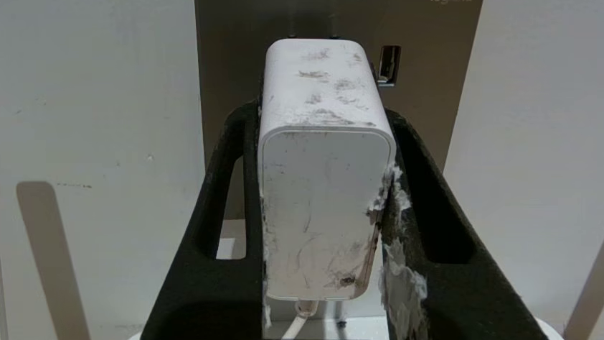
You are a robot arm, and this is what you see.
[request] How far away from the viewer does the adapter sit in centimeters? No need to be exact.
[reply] about 9 centimeters
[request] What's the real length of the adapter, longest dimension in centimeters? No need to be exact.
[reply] about 6 centimeters
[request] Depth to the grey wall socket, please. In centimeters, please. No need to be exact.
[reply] about 14 centimeters
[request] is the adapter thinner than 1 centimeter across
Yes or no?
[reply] no
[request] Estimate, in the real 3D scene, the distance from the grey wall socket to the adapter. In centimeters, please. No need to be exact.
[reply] about 7 centimeters
